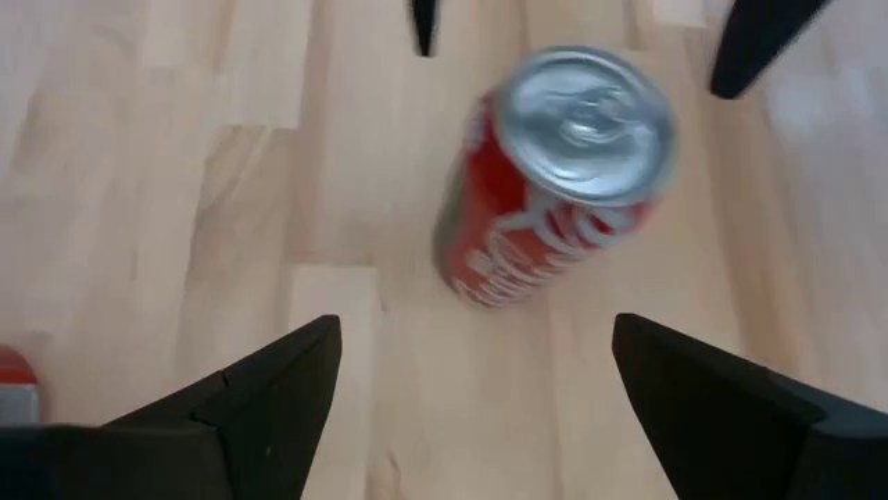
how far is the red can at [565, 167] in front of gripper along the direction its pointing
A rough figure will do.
Looks like 3 centimeters.
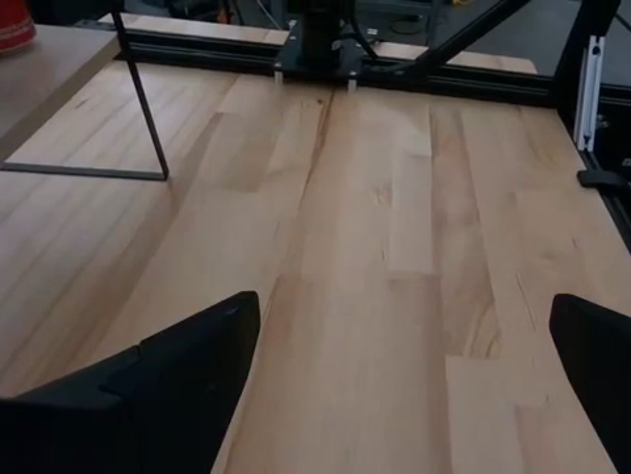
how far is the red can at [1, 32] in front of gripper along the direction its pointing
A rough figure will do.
Looks like 21 centimeters.
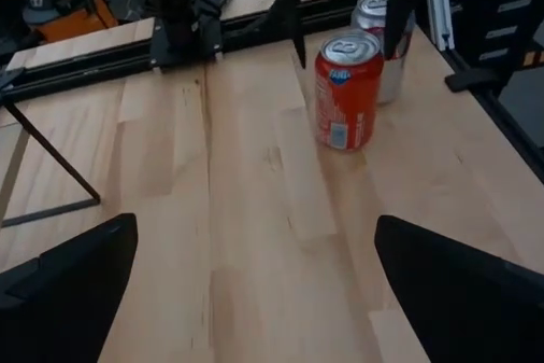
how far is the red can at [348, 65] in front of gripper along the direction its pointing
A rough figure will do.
Looks like 24 centimeters.
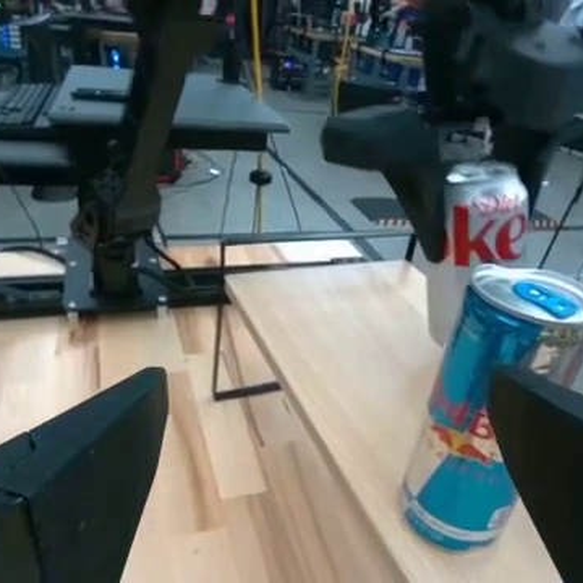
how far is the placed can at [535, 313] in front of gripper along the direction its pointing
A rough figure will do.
Looks like 9 centimeters.
